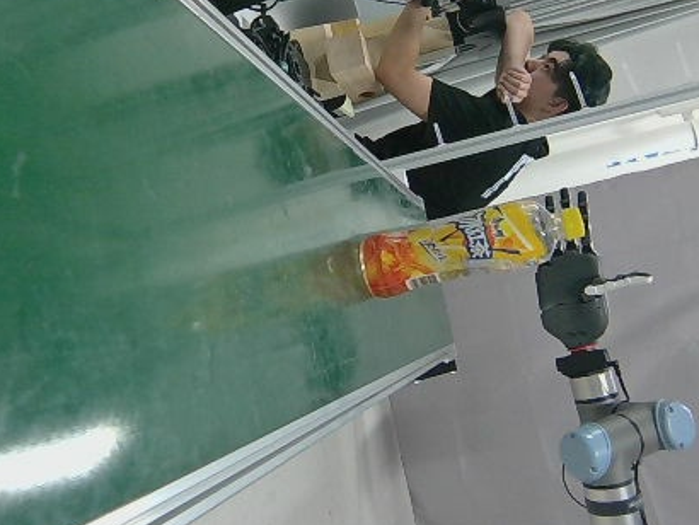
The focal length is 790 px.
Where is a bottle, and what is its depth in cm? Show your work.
Position in the image: (459, 256)
Endpoints: (465, 213), (477, 270)
Apparent size = √((477 - 465)² + (270 - 213)²) = 58 px
True size ≈ 6.2 cm
Distance from the camera = focal length × true size / apparent size = 790 × 6.2 / 58 = 84.4 cm
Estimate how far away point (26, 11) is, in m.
0.289
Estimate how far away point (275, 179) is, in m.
0.561
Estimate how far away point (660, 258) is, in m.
1.638
